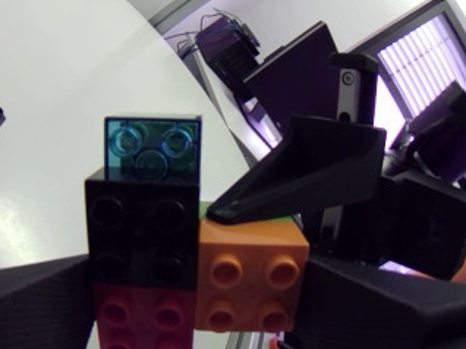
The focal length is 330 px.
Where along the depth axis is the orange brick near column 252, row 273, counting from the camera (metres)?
roughly 0.096m
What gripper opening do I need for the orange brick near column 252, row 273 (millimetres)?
roughly 31mm
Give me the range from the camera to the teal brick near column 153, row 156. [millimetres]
roughly 100mm
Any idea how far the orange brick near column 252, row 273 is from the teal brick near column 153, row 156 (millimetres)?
roughly 46mm
